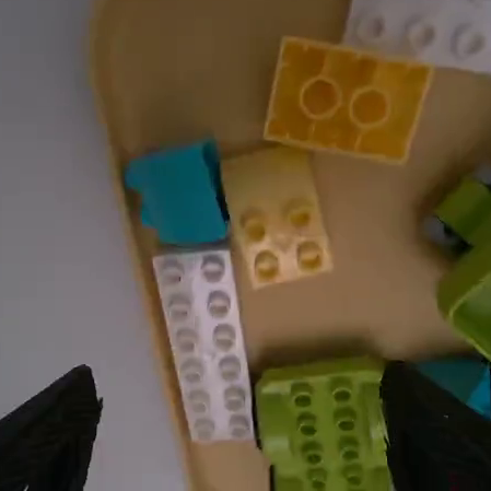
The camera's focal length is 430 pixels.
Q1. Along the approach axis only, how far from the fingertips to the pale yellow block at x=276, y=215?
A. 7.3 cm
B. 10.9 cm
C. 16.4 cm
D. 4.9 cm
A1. A

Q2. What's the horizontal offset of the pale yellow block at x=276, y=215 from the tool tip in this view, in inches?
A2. 0.5 in to the right

